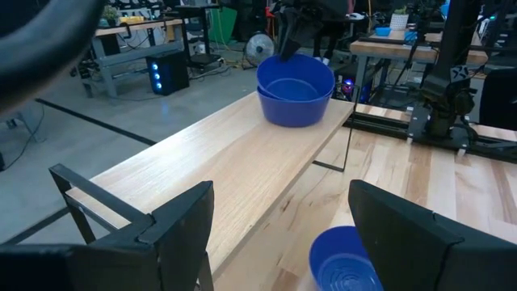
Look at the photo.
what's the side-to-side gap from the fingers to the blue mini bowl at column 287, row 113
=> right by 3.0 centimeters
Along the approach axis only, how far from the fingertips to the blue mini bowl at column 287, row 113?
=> 28.4 centimeters
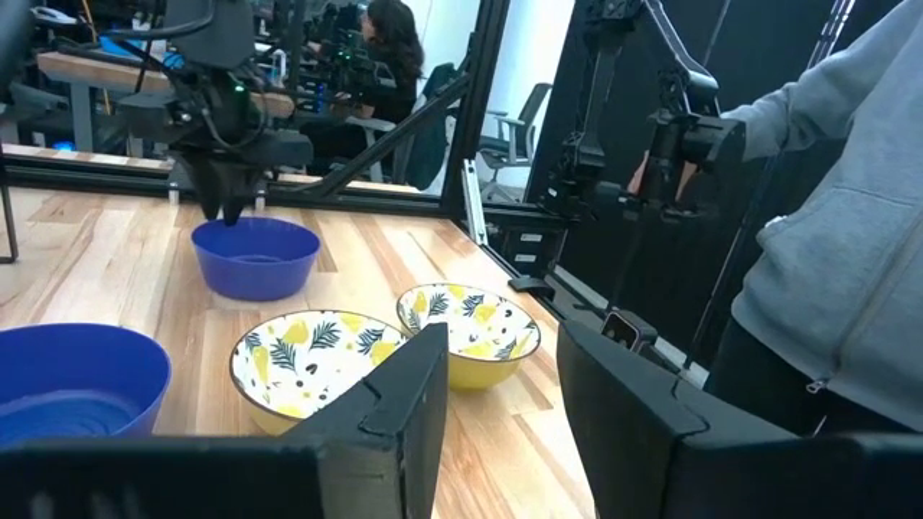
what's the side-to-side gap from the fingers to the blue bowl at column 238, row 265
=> left by 21.5 centimeters
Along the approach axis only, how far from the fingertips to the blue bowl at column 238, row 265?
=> 29.7 centimeters
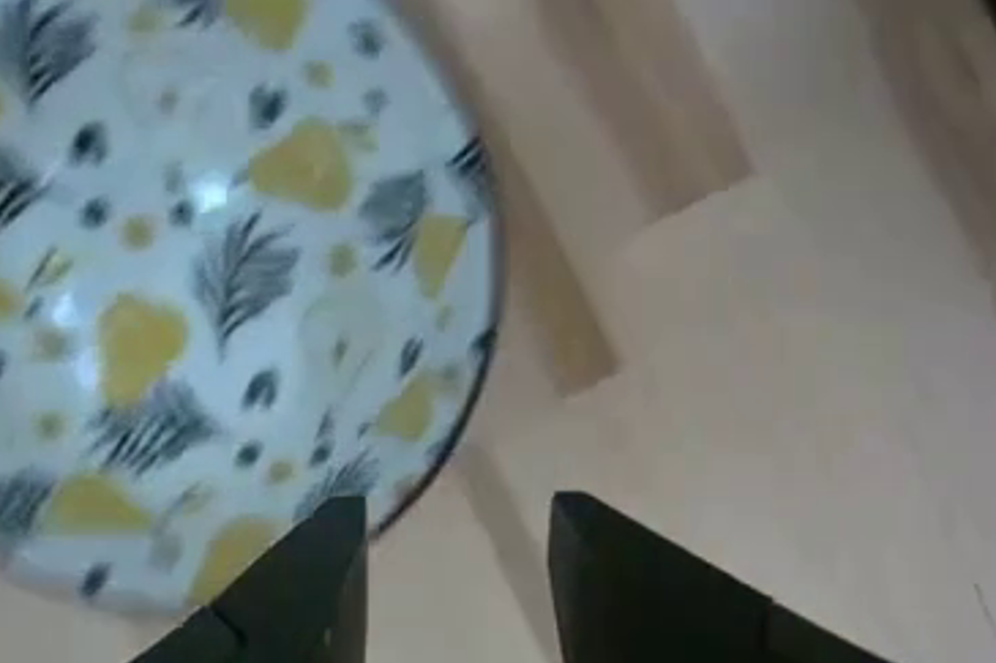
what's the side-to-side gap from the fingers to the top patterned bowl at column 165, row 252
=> left by 6.1 centimeters
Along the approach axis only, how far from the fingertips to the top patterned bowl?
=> 10.3 centimeters
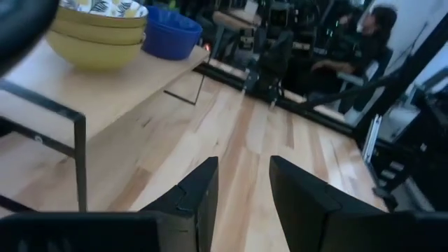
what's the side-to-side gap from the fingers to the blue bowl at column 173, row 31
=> left by 9.8 centimeters
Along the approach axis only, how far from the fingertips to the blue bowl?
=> 31.0 centimeters
